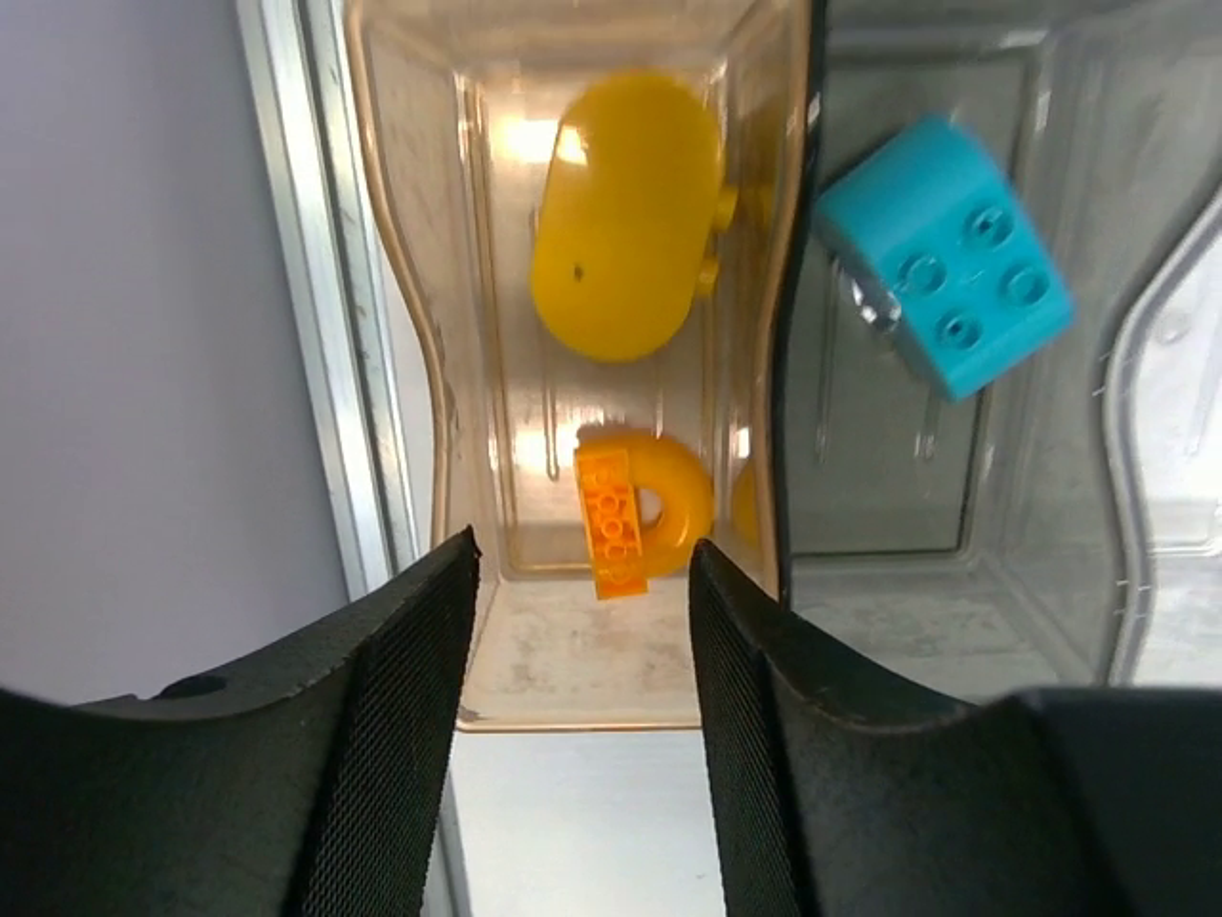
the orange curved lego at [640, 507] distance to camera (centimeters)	22.7
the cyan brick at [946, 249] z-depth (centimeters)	16.1
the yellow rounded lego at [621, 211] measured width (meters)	0.038
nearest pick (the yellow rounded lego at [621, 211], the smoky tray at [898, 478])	yellow rounded lego
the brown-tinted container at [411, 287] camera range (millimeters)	154
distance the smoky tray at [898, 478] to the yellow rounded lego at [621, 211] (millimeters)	121
